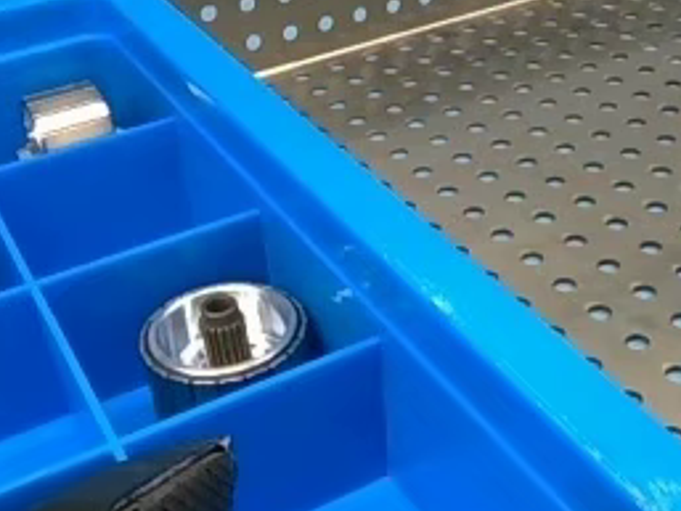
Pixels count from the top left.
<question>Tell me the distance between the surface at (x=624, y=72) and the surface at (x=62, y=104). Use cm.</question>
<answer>~20.4 cm.</answer>
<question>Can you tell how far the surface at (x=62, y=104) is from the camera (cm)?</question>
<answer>~28.4 cm.</answer>
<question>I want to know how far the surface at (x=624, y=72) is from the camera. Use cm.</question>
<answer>~38.3 cm.</answer>
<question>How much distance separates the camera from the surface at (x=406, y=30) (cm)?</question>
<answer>~43.8 cm.</answer>
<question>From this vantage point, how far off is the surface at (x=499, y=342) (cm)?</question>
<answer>~16.1 cm.</answer>
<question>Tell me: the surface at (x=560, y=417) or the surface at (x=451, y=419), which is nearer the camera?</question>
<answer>The surface at (x=560, y=417).</answer>
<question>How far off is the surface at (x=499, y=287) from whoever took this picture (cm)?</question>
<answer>~17.4 cm.</answer>
